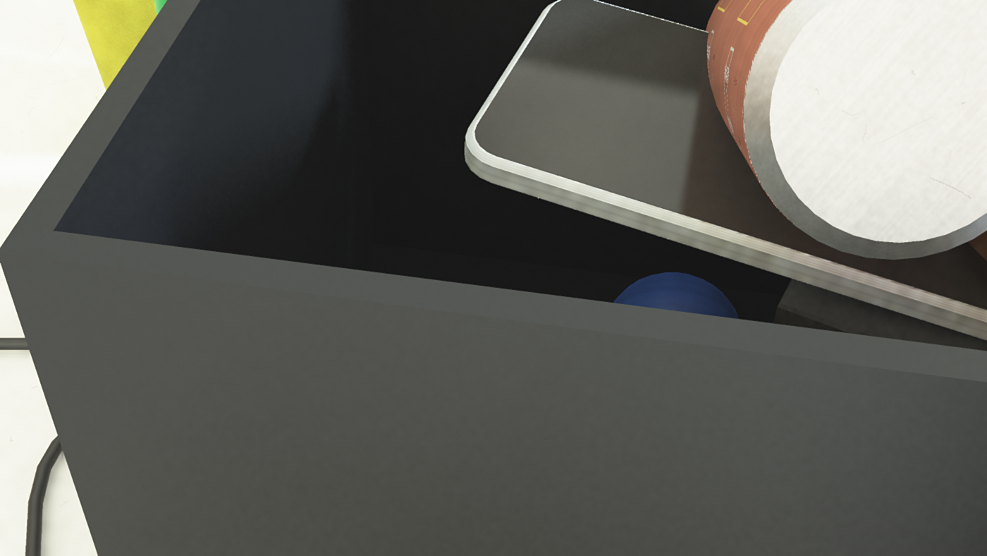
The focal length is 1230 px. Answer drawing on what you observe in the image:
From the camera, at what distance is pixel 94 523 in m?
0.225

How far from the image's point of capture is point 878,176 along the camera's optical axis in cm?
20.9

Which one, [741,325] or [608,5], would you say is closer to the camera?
[741,325]

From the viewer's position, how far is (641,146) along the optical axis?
0.944 feet

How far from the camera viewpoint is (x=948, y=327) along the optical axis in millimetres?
264

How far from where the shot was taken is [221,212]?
10.24 inches

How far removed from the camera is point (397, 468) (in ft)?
0.654

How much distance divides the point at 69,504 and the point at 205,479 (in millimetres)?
163

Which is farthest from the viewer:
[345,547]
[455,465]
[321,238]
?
[321,238]

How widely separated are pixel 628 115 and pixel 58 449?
0.196 meters

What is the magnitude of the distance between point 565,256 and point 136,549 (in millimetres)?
223

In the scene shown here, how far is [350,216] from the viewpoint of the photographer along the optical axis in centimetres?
38.8

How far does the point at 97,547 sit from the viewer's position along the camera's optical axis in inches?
9.07

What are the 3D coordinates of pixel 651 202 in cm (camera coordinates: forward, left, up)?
(27.5, -3.5, 1.7)

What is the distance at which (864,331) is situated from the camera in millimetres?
268

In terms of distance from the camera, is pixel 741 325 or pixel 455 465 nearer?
pixel 741 325

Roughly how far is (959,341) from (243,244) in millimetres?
160

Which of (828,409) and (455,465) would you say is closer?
(828,409)

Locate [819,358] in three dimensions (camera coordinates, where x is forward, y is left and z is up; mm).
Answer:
(169, -45, -11)

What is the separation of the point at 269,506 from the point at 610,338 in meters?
0.075

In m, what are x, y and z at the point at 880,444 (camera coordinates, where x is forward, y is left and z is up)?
(0.178, -0.056, -0.024)

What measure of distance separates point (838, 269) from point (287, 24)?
0.139 metres

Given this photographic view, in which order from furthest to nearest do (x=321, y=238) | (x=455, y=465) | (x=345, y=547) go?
(x=321, y=238), (x=345, y=547), (x=455, y=465)
